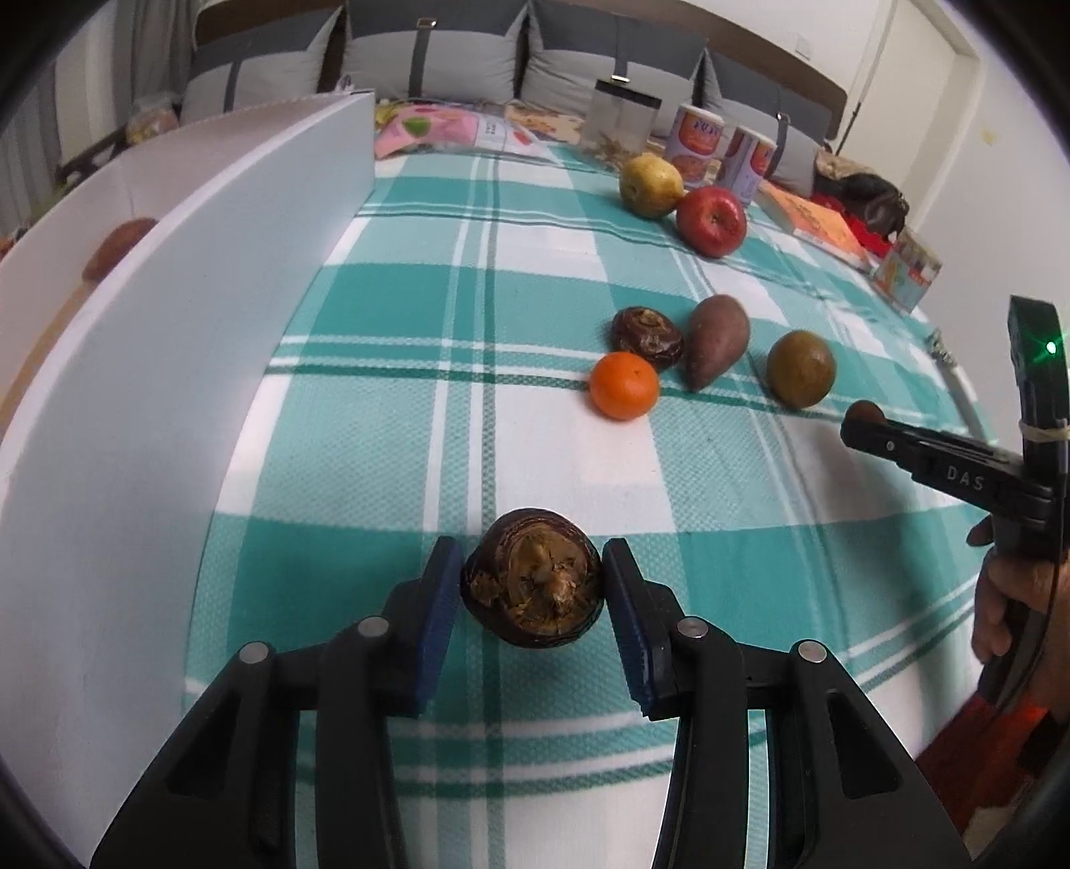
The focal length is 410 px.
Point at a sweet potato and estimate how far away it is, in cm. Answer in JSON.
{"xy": [715, 339], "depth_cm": 20.9}
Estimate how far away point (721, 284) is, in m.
0.304
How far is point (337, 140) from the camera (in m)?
0.196
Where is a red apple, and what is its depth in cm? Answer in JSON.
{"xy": [710, 220], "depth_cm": 30.2}
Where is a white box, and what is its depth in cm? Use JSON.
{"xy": [200, 321], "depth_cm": 11.4}
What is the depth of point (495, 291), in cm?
24.0
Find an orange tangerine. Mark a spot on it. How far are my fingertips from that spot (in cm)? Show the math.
Where the fingertips would meet: pixel (529, 550), depth ≈ 13.1 cm
Orange tangerine: pixel (623, 385), depth ≈ 18.3 cm
Ahead = object depth - fingertip depth = 18.3 - 13.1 = 5.2 cm
Right of the fingertips ≈ 4.2 cm
Down from the fingertips ≈ -6.1 cm
Straight-line distance = √(ahead² + right² + down²) = √(5.2² + 4.2² + (-6.1)²) = 9.0 cm
